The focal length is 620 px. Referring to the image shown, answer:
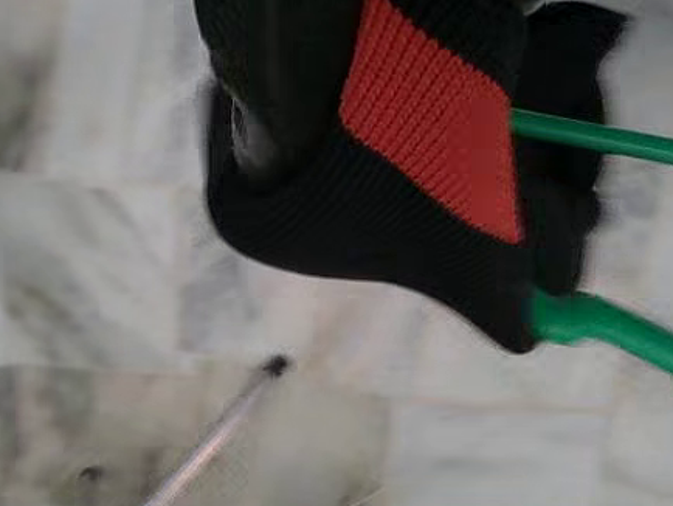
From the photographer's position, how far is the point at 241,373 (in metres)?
0.933

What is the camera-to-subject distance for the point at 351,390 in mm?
908

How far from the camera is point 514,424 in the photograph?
88.6 cm

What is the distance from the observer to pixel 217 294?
89.3 centimetres

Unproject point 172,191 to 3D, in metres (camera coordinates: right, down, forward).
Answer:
(-0.229, -0.086, 0.852)

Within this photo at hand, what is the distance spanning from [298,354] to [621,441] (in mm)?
456

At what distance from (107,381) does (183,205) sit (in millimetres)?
347

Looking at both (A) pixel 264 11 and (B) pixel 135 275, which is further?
(B) pixel 135 275

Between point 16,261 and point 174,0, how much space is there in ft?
1.589

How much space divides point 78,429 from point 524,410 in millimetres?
731

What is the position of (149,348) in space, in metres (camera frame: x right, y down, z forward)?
(-0.291, 0.148, 0.953)

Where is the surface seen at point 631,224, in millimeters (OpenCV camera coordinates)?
(356, -35, 770)

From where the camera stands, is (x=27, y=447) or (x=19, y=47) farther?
(x=27, y=447)

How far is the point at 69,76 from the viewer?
82.4cm

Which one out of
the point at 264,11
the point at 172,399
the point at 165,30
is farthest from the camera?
the point at 172,399

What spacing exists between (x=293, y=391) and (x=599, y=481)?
0.449 metres

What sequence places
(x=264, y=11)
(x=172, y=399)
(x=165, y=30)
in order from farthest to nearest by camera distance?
(x=172, y=399)
(x=165, y=30)
(x=264, y=11)

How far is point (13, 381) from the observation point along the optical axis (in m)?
1.046

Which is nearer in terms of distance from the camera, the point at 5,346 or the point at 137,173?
the point at 137,173

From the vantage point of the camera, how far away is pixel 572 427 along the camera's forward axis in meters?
0.875

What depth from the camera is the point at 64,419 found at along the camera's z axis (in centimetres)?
105.1

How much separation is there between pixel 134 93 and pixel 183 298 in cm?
30.0

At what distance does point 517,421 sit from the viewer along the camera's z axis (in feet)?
2.903
